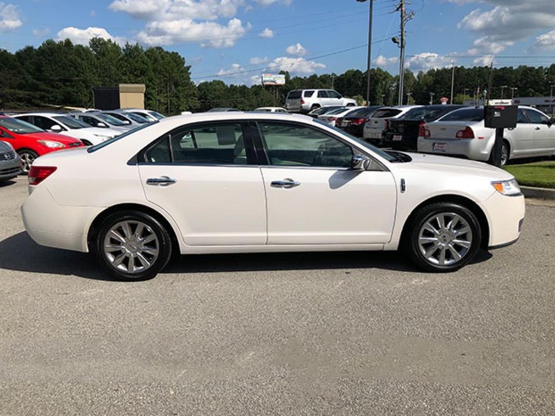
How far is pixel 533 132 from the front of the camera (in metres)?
11.8

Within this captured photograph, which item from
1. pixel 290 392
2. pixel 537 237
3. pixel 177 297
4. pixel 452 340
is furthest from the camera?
pixel 537 237

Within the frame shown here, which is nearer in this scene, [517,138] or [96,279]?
[96,279]

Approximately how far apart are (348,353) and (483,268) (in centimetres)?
242

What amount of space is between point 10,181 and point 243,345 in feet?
33.0

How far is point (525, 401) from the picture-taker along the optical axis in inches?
110

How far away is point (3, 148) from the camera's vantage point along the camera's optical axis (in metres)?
10.3

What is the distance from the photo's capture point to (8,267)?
5121 mm

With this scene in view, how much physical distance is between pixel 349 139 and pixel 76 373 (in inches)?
125

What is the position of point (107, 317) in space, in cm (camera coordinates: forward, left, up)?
(389, 139, -90)

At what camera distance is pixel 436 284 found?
4.59 m

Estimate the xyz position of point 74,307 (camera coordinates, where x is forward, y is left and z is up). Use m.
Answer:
(4.09, 1.75, -0.86)

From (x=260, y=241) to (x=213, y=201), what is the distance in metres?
0.61

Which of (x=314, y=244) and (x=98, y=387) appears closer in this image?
(x=98, y=387)

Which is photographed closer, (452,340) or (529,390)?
(529,390)

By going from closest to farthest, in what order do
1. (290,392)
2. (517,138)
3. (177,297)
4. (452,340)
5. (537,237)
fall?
(290,392)
(452,340)
(177,297)
(537,237)
(517,138)

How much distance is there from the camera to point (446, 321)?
12.5 ft

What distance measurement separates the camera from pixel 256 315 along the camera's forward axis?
3937mm

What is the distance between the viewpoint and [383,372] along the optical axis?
311 centimetres

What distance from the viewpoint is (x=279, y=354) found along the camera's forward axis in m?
3.32

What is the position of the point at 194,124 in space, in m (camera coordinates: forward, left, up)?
(4.76, 0.83, 0.84)

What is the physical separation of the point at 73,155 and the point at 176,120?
1.09 m

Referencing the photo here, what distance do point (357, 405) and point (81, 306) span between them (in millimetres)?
2586
